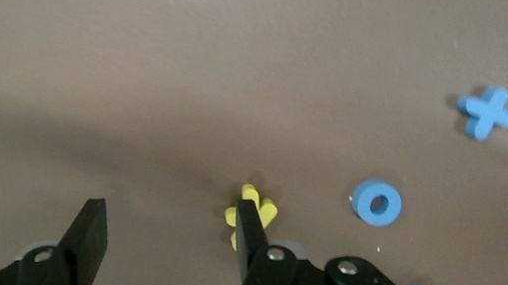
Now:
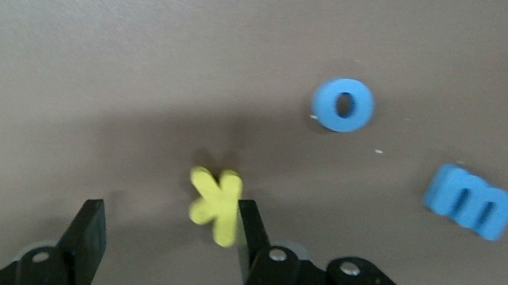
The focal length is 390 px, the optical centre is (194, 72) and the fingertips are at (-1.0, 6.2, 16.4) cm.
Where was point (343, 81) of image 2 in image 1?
[387, 187]
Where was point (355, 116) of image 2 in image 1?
[379, 215]
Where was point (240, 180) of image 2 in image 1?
[276, 211]
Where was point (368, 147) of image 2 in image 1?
[374, 242]
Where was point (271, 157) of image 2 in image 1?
[304, 207]
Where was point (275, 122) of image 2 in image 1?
[322, 185]
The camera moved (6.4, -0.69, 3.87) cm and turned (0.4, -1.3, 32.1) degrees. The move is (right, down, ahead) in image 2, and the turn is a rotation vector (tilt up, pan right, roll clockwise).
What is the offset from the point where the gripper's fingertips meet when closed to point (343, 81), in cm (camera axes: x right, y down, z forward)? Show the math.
Match in image 1: (387, 187)
Lens distortion: small
Without the rotation = (387, 187) rotated by (-0.4, 1.3, -32.1) degrees = (431, 67)
Shift in x = 431 - 343 = 88 px
Pixels from centre = 431 - 194 = 237 px
Depth = (focal length × move right - pixels from centre × move ahead) / shift = (390 × 6.4 - 237 × 3.87) / 88 = (2496 - 917.19) / 88 = 1578.81 / 88 = 17.9 cm
Right of the camera = (x - centre x) × depth / focal length = (343 - 194) × 17.9 / 390 = 6.8 cm
Down from the camera = (y - centre y) × depth / focal length = (81 - 72) × 17.9 / 390 = 0.4 cm
Offset = (right, down, depth) - fingertips = (6.8, 0.4, 17.9) - (-1.0, 6.2, 16.4) = (7.8, -5.8, 1.5) cm
Would closing now pinch that exact spot? no
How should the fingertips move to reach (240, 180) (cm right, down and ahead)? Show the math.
Match in image 1: (276, 211)
Lens distortion: small
Without the rotation = (276, 211) rotated by (-0.4, 1.3, -32.1) degrees = (348, 147)
Shift in x = 348 - 240 = 108 px
Pixels from centre = 348 - 194 = 154 px
Depth = (focal length × move right - pixels from centre × move ahead) / shift = (390 × 6.4 - 154 × 3.87) / 108 = (2496 - 595.98) / 108 = 1900.02 / 108 = 17.6 cm
Right of the camera = (x - centre x) × depth / focal length = (240 - 194) × 17.6 / 390 = 2.1 cm
Down from the camera = (y - centre y) × depth / focal length = (180 - 72) × 17.6 / 390 = 4.9 cm
Offset = (right, down, depth) - fingertips = (2.1, 4.9, 17.6) - (-1.0, 6.2, 16.4) = (3.1, -1.3, 1.2) cm
Would closing now pinch that exact spot? maybe
